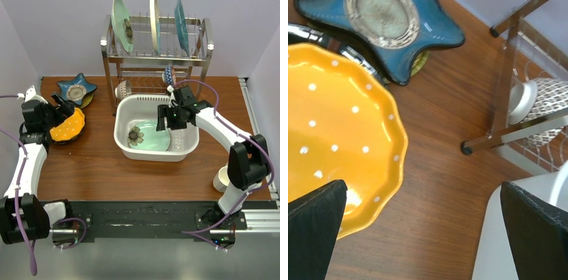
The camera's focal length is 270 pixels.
fingers to the orange plate at (291, 133) forward along the approach axis (m): 0.09
the orange plate at (291, 133) L-R distance from jaws (m): left by 0.13
the bin at (504, 263) sideways correction (m): right by 0.10
the bin at (504, 263) along-axis distance ahead of gripper (m): 0.03
